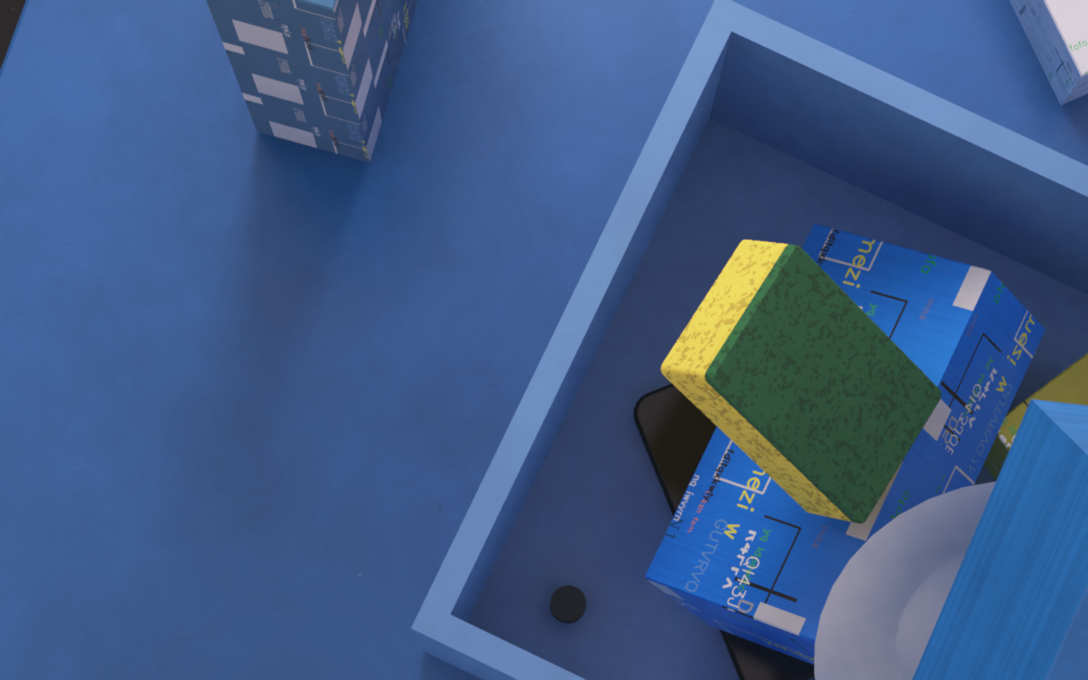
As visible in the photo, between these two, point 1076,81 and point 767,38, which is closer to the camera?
point 767,38

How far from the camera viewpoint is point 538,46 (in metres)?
1.532

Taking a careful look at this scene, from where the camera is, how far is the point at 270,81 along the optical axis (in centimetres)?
140.2

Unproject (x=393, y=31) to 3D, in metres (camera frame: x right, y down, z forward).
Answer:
(-0.069, -0.142, 1.470)

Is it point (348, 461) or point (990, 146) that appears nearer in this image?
point (990, 146)

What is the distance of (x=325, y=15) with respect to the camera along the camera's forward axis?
4.108 ft

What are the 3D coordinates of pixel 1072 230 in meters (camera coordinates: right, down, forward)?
(0.235, -0.048, 1.413)

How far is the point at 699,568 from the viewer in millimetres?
1403

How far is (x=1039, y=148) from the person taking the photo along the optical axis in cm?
135.2

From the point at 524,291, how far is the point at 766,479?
0.175 meters

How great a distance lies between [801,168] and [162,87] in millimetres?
309

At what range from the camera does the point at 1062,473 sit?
1221mm

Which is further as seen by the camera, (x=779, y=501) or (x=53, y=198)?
(x=53, y=198)

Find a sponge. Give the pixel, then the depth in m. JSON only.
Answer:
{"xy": [801, 380], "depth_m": 1.318}

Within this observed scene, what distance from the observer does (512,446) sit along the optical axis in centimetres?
133.1

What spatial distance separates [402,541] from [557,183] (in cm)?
18.7

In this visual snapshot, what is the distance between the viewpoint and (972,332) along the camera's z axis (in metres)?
1.390

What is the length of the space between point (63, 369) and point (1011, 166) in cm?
46.0
